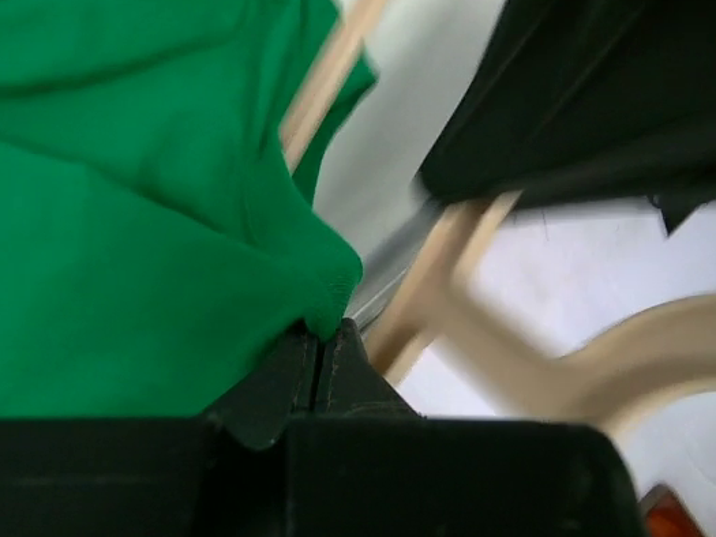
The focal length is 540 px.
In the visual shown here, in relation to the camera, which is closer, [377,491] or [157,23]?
[377,491]

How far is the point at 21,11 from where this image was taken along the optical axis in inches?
8.50

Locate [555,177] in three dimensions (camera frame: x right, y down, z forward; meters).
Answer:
(0.042, -0.019, 0.113)

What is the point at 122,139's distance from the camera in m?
0.239

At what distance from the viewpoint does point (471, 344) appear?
0.121 meters

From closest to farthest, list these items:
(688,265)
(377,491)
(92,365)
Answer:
1. (377,491)
2. (92,365)
3. (688,265)

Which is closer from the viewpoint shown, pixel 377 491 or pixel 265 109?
pixel 377 491

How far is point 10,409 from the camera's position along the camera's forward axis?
0.803 ft

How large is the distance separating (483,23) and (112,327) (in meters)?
0.268

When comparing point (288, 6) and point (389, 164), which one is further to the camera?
point (389, 164)

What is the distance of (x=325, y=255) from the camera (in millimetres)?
201

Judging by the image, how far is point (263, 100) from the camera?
23.6 centimetres

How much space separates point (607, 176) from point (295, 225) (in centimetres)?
12.7

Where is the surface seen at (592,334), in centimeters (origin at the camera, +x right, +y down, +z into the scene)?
(19.3, 5.4, 44.4)

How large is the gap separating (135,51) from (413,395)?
0.283 metres

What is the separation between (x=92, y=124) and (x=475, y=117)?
0.608 ft

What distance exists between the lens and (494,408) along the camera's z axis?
42.7cm

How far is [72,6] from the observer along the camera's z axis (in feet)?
0.727

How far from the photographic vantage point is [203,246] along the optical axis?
229mm

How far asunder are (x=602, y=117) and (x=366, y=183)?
22.8 centimetres

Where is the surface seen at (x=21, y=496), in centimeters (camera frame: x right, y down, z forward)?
(-2.0, 1.4, 3.1)

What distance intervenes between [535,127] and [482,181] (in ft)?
0.056

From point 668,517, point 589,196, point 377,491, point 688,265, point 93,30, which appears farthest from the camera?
point 668,517
